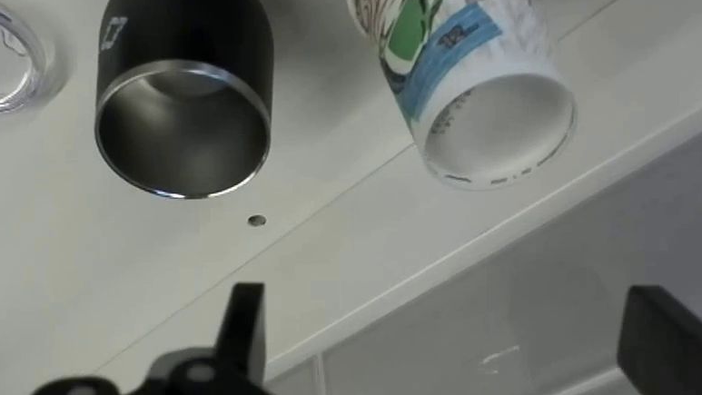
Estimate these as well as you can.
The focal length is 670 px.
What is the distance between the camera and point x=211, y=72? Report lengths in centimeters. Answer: about 29.3 cm
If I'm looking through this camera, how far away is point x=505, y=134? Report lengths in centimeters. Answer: about 29.5 cm
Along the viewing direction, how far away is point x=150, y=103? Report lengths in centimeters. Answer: about 34.9 cm
